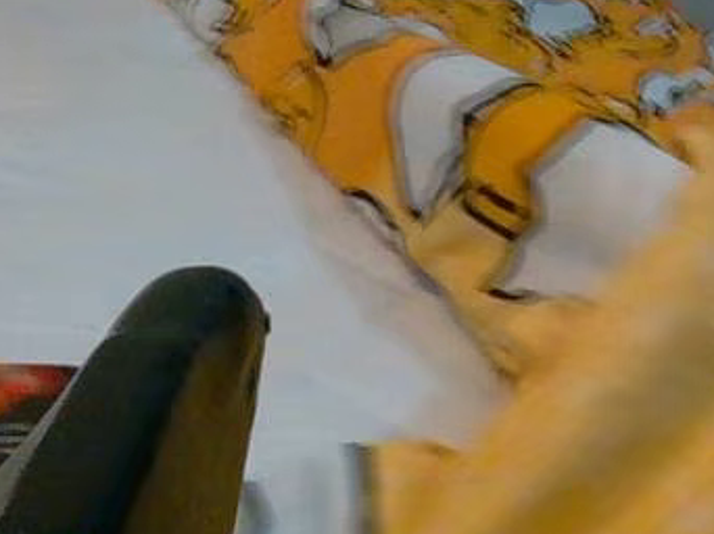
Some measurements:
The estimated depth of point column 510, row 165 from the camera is 39.3 cm.
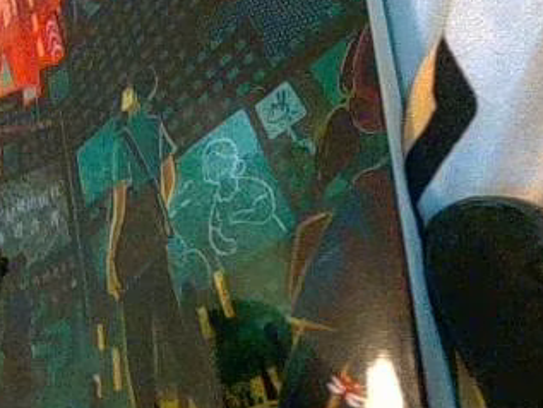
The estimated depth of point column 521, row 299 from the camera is 8.5 cm.
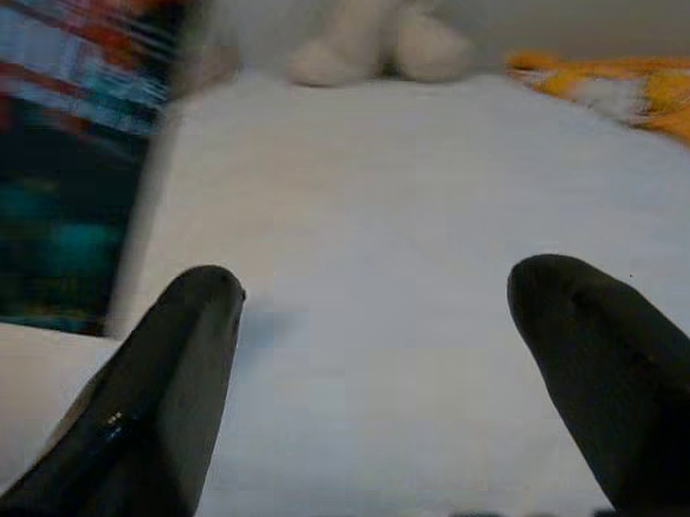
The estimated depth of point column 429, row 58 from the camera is 83.8 cm.
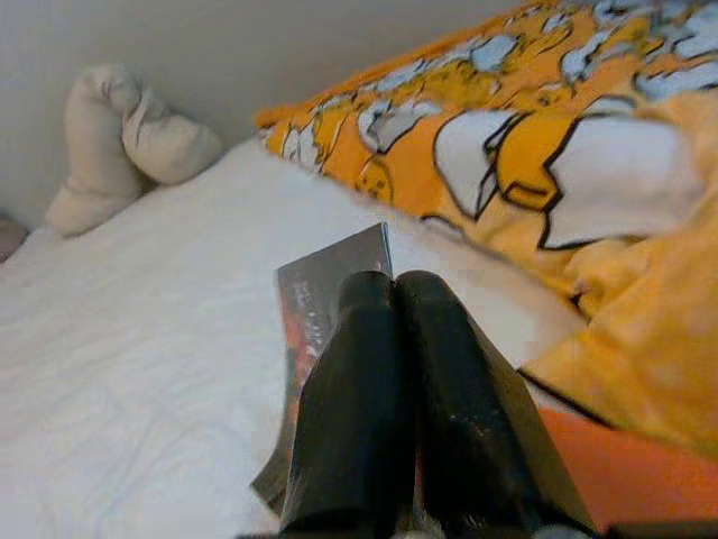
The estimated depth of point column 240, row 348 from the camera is 44.8 cm.
